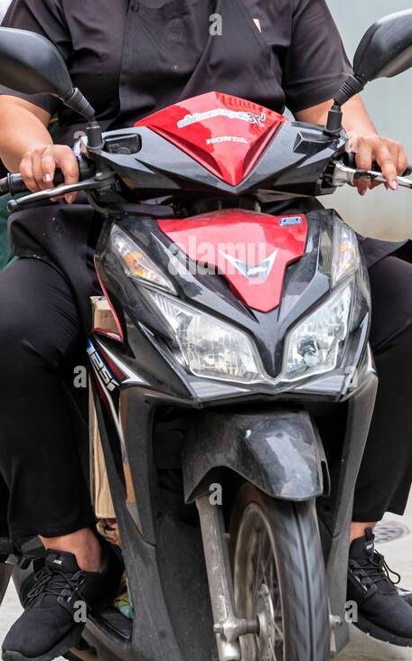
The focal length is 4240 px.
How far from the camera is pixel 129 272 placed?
7.82m

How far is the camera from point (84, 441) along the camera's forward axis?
8.30 m

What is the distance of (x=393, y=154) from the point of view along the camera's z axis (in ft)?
26.9

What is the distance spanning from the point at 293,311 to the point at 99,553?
0.86m

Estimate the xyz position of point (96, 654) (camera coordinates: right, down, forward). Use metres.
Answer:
(-0.22, 0.65, 8.52)

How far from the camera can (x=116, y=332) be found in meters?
7.90

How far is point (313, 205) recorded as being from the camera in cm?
835

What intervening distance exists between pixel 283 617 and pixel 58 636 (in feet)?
2.71

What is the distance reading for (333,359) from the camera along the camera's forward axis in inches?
306

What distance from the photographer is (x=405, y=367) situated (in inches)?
331

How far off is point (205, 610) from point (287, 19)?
1.30m

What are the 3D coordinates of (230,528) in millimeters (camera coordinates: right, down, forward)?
(47, 374, 7988)

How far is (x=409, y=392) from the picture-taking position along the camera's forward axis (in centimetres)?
845

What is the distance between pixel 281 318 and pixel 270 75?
34.9 inches

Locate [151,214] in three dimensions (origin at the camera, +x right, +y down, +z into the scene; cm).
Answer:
(-11, -22, 814)

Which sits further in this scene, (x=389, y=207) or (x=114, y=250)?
(x=389, y=207)

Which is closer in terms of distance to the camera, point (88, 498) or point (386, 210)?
point (88, 498)

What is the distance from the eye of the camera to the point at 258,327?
303 inches

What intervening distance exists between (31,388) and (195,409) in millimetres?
467

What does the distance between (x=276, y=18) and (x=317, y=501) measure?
110 centimetres
